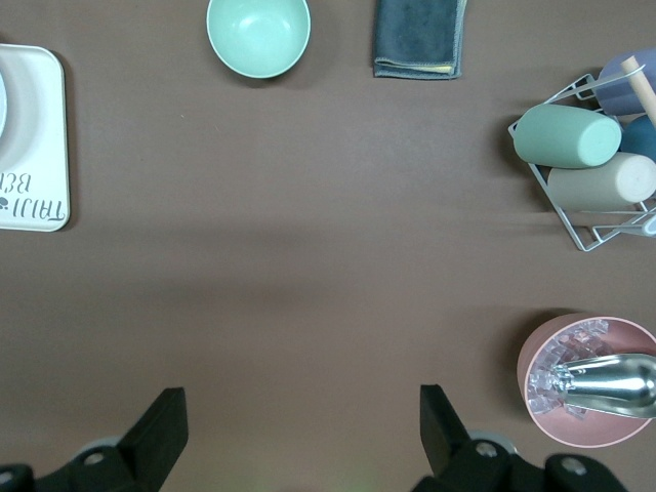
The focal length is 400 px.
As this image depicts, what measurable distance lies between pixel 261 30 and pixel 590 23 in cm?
46.3

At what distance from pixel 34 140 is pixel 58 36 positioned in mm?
155

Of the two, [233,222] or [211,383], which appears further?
[211,383]

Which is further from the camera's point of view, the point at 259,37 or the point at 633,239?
the point at 633,239

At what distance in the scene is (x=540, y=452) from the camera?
25.93 inches

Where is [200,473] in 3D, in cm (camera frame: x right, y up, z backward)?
(-22.3, -38.6, -67.4)

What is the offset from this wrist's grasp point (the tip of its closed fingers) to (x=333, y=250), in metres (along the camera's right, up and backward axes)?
(0.016, 0.055, -0.448)

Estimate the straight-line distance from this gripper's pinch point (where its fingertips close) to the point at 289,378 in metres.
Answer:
0.509

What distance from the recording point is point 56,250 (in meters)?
0.616

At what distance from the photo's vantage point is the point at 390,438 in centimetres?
65.9

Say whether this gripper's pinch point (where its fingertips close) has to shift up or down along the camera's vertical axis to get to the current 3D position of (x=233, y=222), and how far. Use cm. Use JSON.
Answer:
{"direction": "up", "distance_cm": 9.7}

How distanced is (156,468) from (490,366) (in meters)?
0.614

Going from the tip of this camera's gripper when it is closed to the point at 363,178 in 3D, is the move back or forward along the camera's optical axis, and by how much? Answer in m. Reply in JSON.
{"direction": "forward", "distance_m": 0.430}

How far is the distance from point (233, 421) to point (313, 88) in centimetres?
54.5

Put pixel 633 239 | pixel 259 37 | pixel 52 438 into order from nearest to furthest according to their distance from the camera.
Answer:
pixel 259 37 < pixel 633 239 < pixel 52 438

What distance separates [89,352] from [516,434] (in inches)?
28.20

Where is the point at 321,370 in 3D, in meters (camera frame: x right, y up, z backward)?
(-0.015, -0.199, -0.642)

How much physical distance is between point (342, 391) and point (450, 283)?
246 mm

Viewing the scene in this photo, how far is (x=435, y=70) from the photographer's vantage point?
1.842 ft

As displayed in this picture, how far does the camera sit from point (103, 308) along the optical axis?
2.068ft

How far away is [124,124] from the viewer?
58.4 centimetres

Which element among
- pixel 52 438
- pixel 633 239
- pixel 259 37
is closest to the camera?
pixel 259 37

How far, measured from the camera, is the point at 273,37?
1.816 ft

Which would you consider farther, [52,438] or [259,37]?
[52,438]

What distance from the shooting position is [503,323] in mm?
626

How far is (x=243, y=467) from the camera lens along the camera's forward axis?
671 mm

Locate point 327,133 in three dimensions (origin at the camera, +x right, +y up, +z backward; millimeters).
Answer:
(-4, 167, -584)
